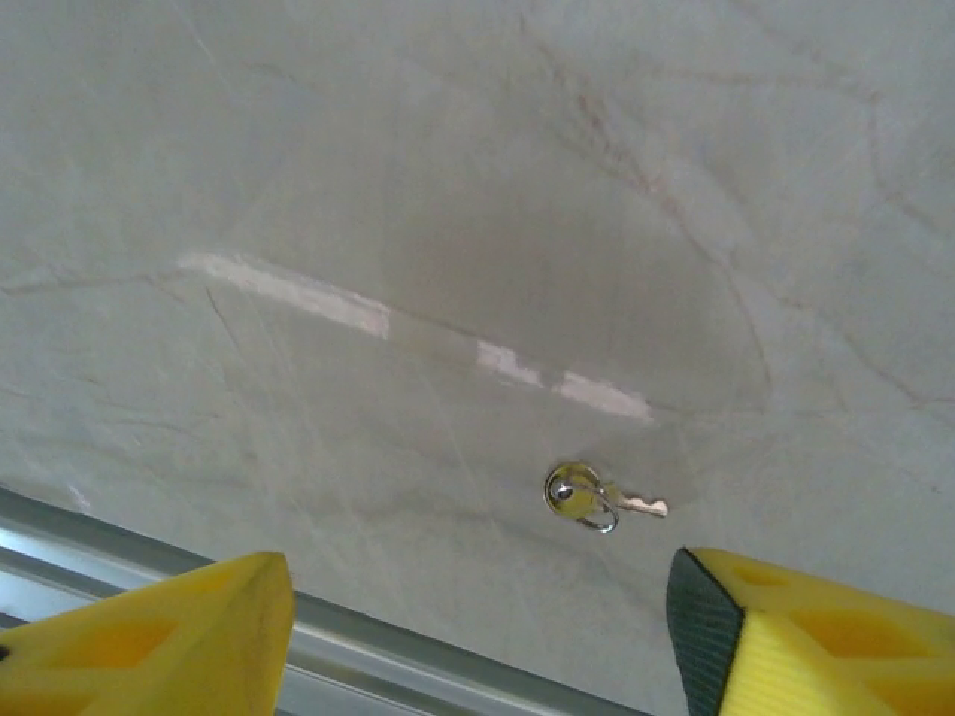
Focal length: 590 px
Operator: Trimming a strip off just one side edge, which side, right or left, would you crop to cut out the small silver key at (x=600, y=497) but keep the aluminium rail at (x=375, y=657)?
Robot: right
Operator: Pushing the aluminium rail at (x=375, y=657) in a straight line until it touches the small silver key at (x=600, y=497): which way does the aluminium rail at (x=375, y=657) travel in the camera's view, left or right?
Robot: right
